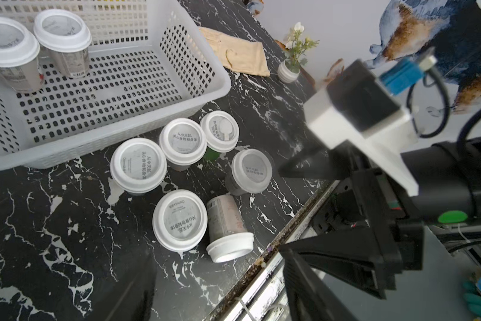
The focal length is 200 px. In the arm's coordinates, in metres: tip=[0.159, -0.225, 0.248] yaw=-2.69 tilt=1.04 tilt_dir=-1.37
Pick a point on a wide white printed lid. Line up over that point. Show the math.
Wide white printed lid: at (180, 215)
Spot straight below the gripper: (157, 271)
Gap right in the picture ~ 0.013 m
Gap up in the picture ~ 0.058 m
Picture right, in the arm's axes = (cos(yaw), sin(yaw)) = (cos(-2.69), sin(-2.69)) = (-0.900, -0.436)
Picture up, in the arm's axes = (-sin(yaw), cos(yaw)) = (0.436, -0.900)
Move = gap right * picture right + gap up * picture up = 0.013 * (-0.900, -0.436) + 0.058 * (0.436, -0.900) = (0.014, -0.058) m
Goal = tip + move = (0.159, -0.225) + (0.014, -0.058) = (0.173, -0.283) m
Length of the move = sqrt(0.014**2 + (-0.058)**2) = 0.060 m
Lined up to begin with (within 0.02 m)? 0.060 >= 0.02, so no
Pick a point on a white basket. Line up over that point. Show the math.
White basket: at (156, 74)
Spot straight below the gripper: (157, 271)
Gap right in the picture ~ -0.054 m
Gap up in the picture ~ 0.344 m
Picture right, in the arm's axes = (cos(yaw), sin(yaw)) = (cos(-2.69), sin(-2.69)) = (-0.900, -0.436)
Picture up, in the arm's axes = (-sin(yaw), cos(yaw)) = (0.436, -0.900)
Move = gap right * picture right + gap up * picture up = -0.054 * (-0.900, -0.436) + 0.344 * (0.436, -0.900) = (0.199, -0.286) m
Goal = tip + move = (0.159, -0.225) + (0.199, -0.286) = (0.358, -0.511) m
Length of the move = sqrt(0.199**2 + (-0.286)**2) = 0.348 m
Lined up to begin with (within 0.02 m)? 0.348 >= 0.02, so no
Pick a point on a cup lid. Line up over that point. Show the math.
Cup lid: at (1, 44)
Spot straight below the gripper: (157, 271)
Gap right in the picture ~ -0.246 m
Gap up in the picture ~ 0.243 m
Picture right, in the arm's axes = (cos(yaw), sin(yaw)) = (cos(-2.69), sin(-2.69)) = (-0.900, -0.436)
Picture up, in the arm's axes = (-sin(yaw), cos(yaw)) = (0.436, -0.900)
Move = gap right * picture right + gap up * picture up = -0.246 * (-0.900, -0.436) + 0.243 * (0.436, -0.900) = (0.327, -0.111) m
Goal = tip + move = (0.159, -0.225) + (0.327, -0.111) = (0.486, -0.336) m
Length of the move = sqrt(0.327**2 + (-0.111)**2) = 0.345 m
Lined up to begin with (within 0.02 m)? 0.345 >= 0.02, so no
